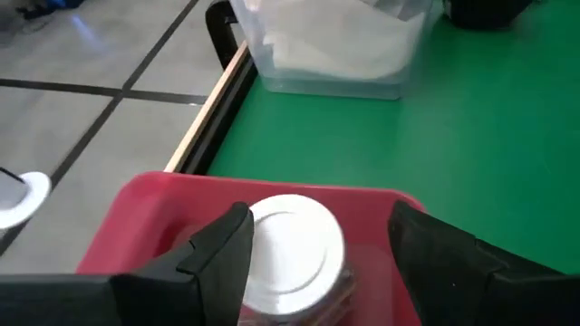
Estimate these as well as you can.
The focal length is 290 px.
[INFO] the spot at pixel (x=213, y=136) depth: 11 in
[INFO] camera range to the white-lidded jar @ (x=294, y=244): 4 in
[INFO] the spot at pixel (x=43, y=42) minus the spot at pixel (x=168, y=231) depth: 77 in
[INFO] the spot at pixel (x=41, y=175) distance from lens: 56 in
